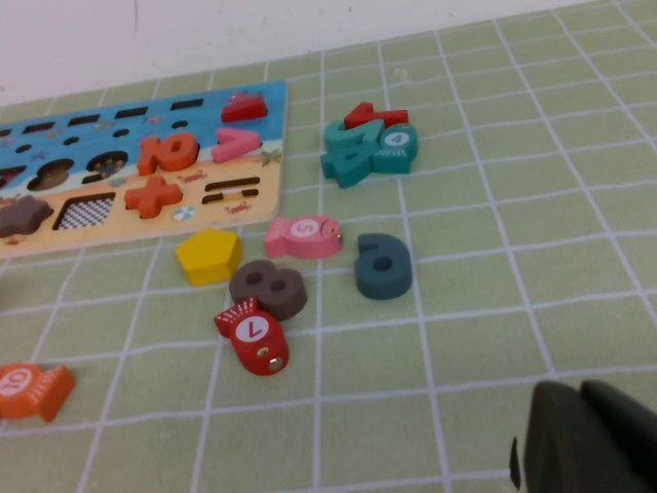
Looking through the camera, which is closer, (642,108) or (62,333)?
(62,333)

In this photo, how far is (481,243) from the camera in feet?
1.039

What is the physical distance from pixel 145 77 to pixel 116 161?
6.00 inches

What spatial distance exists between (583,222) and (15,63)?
495 millimetres

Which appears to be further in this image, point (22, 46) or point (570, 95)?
point (22, 46)

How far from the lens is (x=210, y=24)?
0.535m

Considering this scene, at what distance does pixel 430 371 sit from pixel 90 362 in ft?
0.526

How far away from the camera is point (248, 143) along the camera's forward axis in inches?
16.44

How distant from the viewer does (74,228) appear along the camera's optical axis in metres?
0.385

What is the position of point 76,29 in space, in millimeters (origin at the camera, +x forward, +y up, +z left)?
(538, 194, 210)

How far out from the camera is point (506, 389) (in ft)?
0.820

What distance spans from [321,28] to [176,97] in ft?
0.450

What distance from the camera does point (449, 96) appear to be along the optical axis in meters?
0.436

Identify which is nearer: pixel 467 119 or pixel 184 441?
pixel 184 441

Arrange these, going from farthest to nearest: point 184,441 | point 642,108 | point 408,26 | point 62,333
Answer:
point 408,26
point 642,108
point 62,333
point 184,441

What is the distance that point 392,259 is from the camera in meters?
0.298

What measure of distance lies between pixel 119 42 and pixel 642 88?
41.5 cm

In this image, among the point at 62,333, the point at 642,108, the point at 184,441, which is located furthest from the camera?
the point at 642,108

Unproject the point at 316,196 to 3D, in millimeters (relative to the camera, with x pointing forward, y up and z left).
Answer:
(373, 35, 2)

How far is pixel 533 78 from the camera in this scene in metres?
0.435

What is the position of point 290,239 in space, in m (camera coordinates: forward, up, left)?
(0.324, 0.008, 0.016)

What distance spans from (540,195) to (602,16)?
24.0cm

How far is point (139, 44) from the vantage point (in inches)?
21.52
